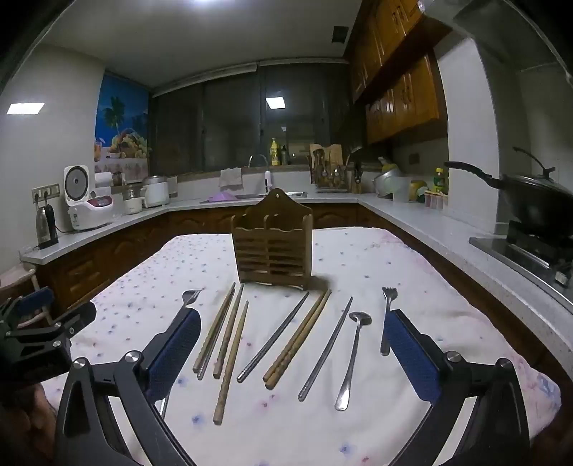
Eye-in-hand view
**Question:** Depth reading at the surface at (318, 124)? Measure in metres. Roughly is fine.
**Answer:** ~1.9m

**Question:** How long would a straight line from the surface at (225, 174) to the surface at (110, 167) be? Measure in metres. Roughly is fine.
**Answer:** ~1.2m

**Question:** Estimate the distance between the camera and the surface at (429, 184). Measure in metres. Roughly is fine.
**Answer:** ~1.3m

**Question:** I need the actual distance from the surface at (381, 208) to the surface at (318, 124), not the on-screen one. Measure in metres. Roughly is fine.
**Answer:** ~1.4m

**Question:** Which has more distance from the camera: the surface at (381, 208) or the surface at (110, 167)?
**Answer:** the surface at (110, 167)

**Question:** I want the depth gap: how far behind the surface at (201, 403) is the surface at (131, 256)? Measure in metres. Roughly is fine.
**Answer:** ~0.9m

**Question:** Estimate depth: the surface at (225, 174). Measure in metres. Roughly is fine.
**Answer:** ~1.9m

